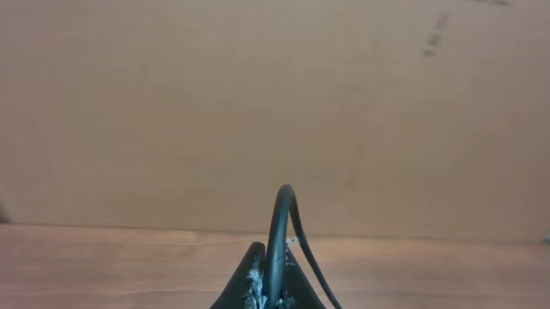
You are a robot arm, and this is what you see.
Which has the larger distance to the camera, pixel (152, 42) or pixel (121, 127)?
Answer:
pixel (121, 127)
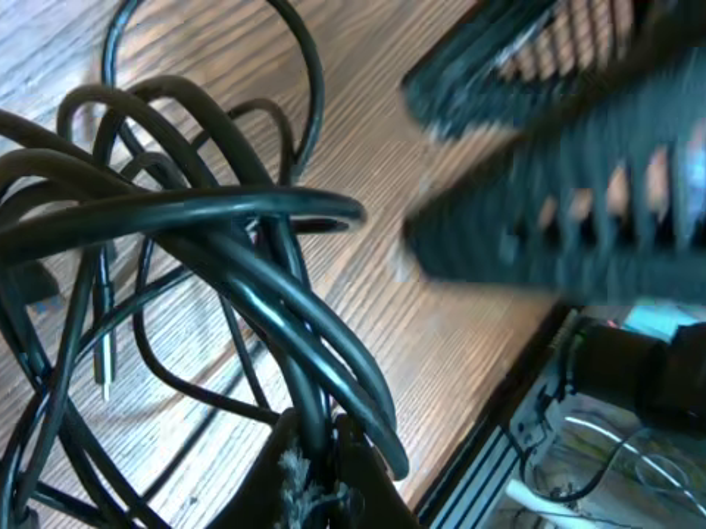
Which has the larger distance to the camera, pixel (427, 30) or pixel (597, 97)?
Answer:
pixel (427, 30)
